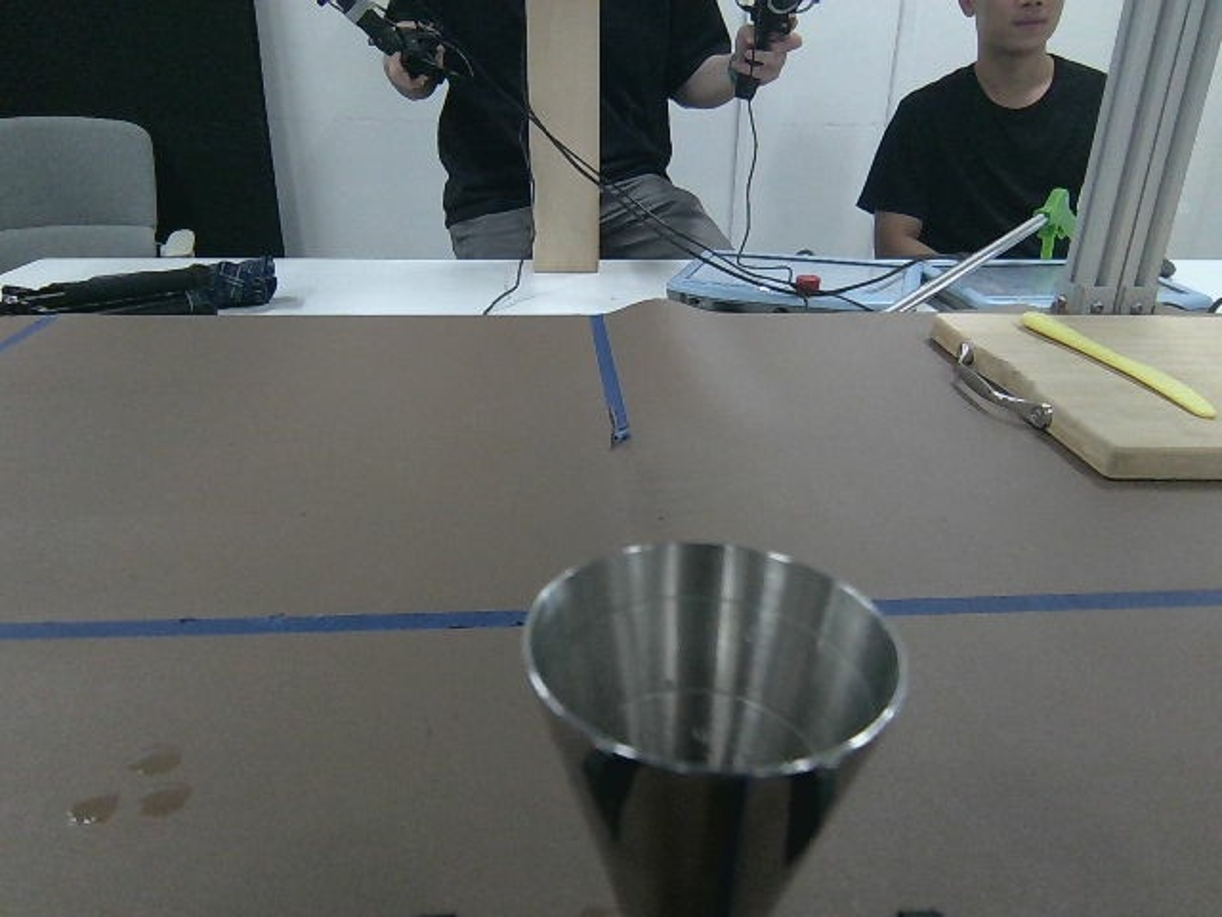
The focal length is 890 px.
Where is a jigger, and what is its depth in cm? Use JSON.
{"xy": [718, 682], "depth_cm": 14.1}
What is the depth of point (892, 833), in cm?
23.4
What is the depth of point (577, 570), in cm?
13.1
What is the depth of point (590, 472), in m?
0.431
